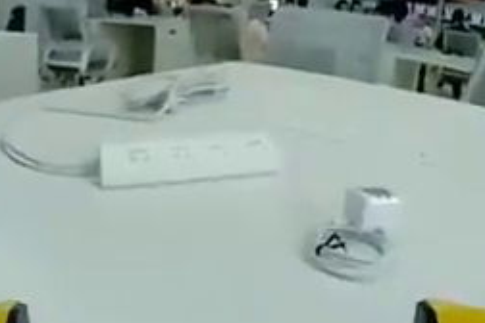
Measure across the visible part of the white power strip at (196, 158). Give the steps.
Real size ≈ 20.1 cm
Endpoints: (101, 168), (277, 150)
Apparent size = √((277 - 101)² + (168 - 150)²) = 177 px
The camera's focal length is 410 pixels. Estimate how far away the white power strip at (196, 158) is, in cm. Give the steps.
Depth = focal length · real size / apparent size = 410 · 20.1 / 177 = 46.6 cm
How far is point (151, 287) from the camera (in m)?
0.266
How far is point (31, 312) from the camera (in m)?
0.225
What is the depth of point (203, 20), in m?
2.410
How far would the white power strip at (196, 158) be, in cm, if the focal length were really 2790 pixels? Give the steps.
Depth = focal length · real size / apparent size = 2790 · 20.1 / 177 = 316.8 cm
